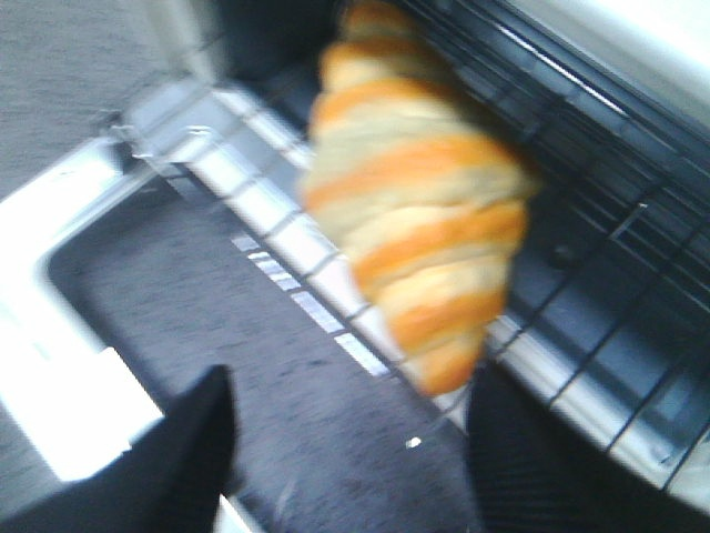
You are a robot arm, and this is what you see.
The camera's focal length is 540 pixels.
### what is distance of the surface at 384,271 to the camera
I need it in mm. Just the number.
178

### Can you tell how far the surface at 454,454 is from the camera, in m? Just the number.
0.253

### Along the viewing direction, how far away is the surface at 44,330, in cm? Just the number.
23.7

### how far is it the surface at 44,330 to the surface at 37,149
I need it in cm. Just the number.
12.9

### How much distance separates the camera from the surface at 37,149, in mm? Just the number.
313

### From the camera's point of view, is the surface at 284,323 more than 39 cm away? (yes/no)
No

